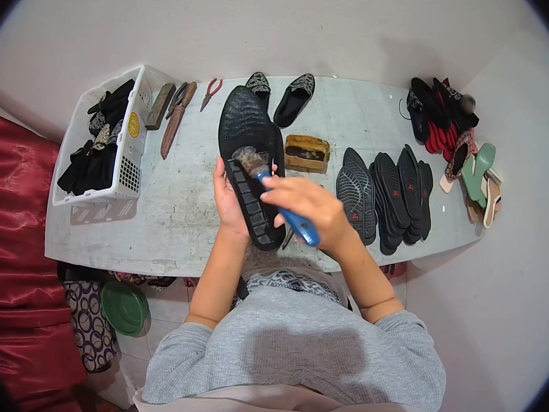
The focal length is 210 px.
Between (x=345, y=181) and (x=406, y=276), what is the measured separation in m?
1.134

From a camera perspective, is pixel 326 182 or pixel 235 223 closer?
pixel 235 223

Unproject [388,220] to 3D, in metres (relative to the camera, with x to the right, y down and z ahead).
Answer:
(0.312, 0.040, 0.520)

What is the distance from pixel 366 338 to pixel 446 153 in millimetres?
768

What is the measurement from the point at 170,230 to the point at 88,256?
1.233 feet

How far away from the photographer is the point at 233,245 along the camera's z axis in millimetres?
306

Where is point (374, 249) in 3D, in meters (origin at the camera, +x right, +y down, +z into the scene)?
(0.286, 0.124, 0.552)

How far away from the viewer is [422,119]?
1.997ft

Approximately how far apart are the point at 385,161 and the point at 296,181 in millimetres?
467

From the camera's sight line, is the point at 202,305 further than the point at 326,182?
No

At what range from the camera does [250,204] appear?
30.1 centimetres

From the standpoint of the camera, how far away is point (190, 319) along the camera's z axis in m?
0.328

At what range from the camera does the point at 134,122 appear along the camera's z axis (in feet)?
1.693

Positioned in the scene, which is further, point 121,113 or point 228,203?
point 121,113

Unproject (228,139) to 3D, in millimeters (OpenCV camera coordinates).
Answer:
(-64, -93, 279)

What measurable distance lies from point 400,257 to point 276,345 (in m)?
0.508

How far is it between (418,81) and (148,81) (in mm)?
1076

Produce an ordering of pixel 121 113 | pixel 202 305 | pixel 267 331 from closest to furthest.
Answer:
1. pixel 267 331
2. pixel 202 305
3. pixel 121 113

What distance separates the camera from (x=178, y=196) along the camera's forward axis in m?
0.572

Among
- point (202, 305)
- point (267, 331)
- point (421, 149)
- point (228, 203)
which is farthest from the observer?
point (421, 149)

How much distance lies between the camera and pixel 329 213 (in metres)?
0.220

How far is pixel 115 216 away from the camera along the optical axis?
1.805 ft

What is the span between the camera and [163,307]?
1.159m
